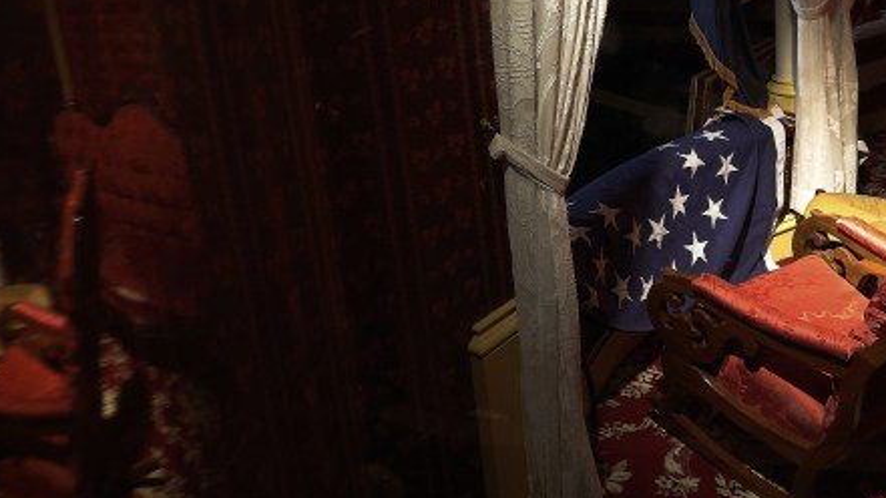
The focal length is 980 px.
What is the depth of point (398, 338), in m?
1.757
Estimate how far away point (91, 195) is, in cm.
114.7
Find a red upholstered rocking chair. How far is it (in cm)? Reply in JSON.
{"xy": [874, 344], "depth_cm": 180.0}
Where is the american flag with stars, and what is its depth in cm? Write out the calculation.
Pixel: (678, 215)
Opposite edges: (577, 286), (784, 139)
Size in the image = sqrt((784 - 577)^2 + (286 - 139)^2) = 254 px
Real size ≈ 67.3 cm
Depth = focal length * real size / size in the image = 980 * 67.3 / 254 = 259.7 cm
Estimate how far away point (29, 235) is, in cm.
109.5
